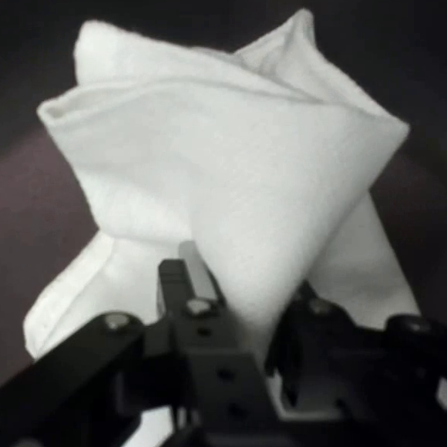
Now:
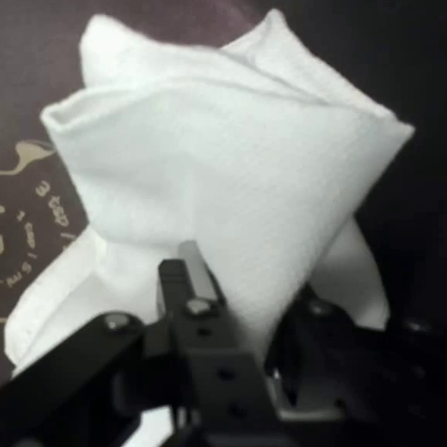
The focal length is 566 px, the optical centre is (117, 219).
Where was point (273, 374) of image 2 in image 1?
on the gripper
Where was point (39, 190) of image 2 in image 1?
hidden
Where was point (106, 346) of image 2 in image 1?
on the gripper
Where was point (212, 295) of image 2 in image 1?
on the gripper
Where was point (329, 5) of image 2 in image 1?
out of view
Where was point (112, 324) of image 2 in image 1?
on the gripper
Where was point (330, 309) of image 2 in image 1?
on the gripper
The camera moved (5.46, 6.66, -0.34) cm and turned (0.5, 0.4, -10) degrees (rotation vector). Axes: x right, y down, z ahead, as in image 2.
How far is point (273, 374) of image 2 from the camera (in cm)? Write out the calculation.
In image 1: it moves with the camera, so can't triangulate
Estimated depth ≈ 14.3 cm
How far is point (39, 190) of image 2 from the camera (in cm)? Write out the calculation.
In image 1: hidden, so can't triangulate
Estimated depth ≈ 20.6 cm
